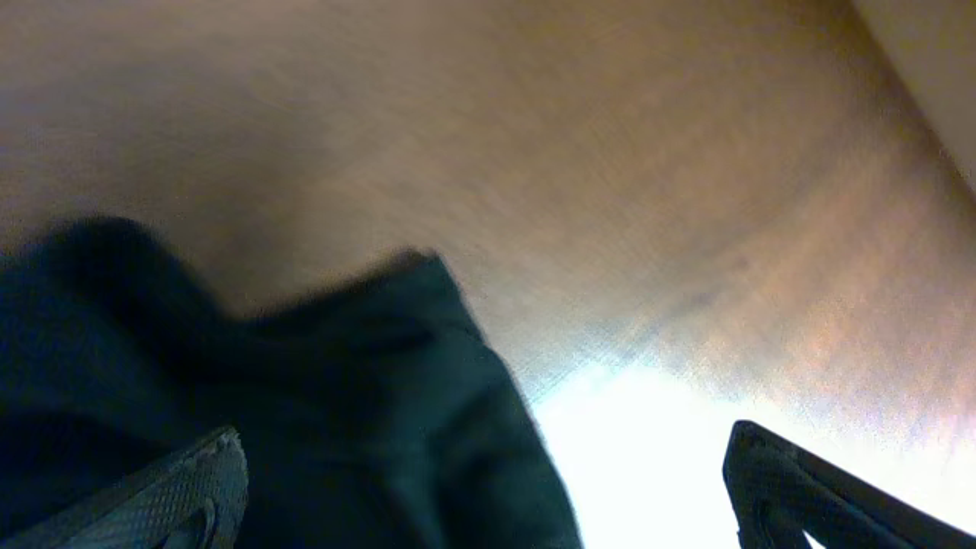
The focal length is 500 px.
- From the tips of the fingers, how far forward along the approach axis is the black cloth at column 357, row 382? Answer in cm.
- 8.4cm.
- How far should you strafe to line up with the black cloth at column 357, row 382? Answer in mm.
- About 51mm to the left, I think.
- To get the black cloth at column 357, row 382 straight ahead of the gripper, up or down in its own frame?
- It's down.
